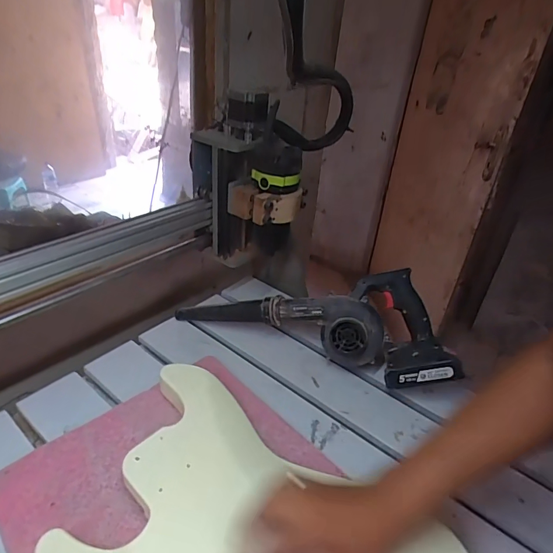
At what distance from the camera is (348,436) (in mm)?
593

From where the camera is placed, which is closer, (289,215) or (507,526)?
(507,526)

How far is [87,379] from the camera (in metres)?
0.647

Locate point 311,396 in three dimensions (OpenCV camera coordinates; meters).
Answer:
(0.055, 0.191, 0.649)

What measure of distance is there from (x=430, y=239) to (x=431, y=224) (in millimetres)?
60

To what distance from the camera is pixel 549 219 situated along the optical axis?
5.838 ft

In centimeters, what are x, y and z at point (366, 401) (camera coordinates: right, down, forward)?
(14.3, 19.8, 65.0)

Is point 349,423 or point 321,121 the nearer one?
point 349,423

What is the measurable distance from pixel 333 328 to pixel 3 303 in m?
0.464

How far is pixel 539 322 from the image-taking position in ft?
6.064

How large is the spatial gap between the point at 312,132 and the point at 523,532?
3.628 ft

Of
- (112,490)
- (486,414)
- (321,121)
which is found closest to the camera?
(486,414)

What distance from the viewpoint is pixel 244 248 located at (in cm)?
79.0

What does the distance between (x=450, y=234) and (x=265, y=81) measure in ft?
2.910

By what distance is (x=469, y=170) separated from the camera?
4.702 feet

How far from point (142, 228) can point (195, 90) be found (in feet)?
1.449

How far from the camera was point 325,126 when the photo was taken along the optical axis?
1.234m

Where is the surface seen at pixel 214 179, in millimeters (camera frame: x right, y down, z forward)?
(-105, -165, 697)

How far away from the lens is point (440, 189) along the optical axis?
157.0cm

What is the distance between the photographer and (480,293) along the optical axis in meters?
2.008

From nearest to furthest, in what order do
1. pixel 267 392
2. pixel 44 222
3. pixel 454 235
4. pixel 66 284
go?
pixel 66 284 < pixel 267 392 < pixel 44 222 < pixel 454 235

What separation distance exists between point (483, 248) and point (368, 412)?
4.943ft

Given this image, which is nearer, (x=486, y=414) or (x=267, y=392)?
(x=486, y=414)
